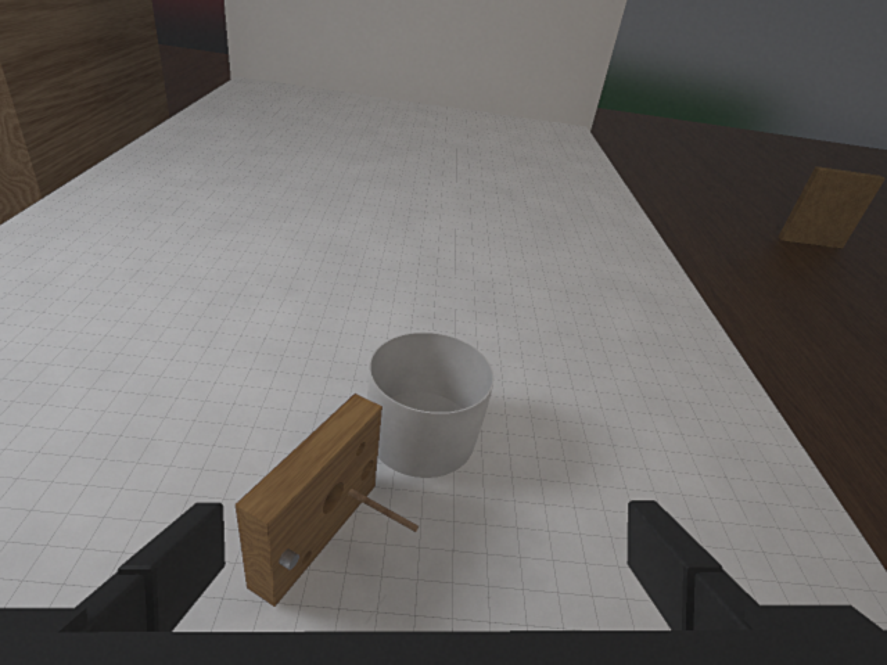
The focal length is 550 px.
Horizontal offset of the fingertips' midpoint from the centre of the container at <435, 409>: 21.6 cm
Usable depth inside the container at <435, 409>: 5.8 cm
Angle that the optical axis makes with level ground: 35°
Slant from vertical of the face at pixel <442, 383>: 4°
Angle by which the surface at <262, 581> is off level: 90°
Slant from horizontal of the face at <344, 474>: 89°
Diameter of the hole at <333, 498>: 2.0 cm
